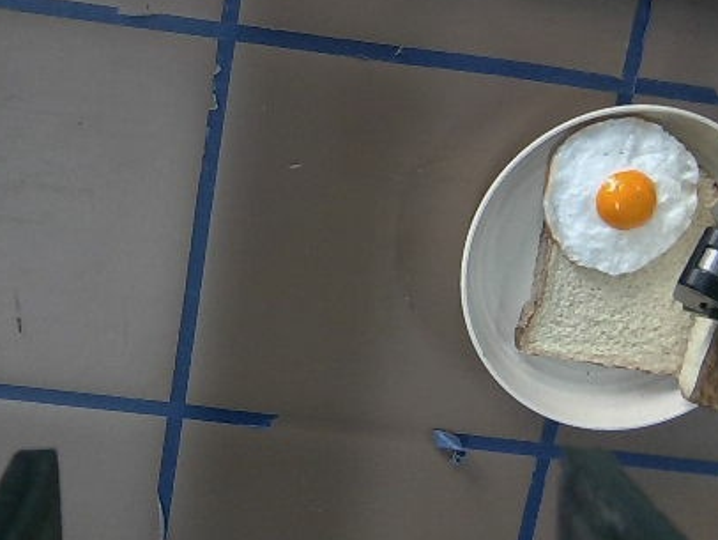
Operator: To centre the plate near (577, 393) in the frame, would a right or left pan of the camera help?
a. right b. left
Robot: a.
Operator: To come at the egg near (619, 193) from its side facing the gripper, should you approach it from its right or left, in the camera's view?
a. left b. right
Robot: a.
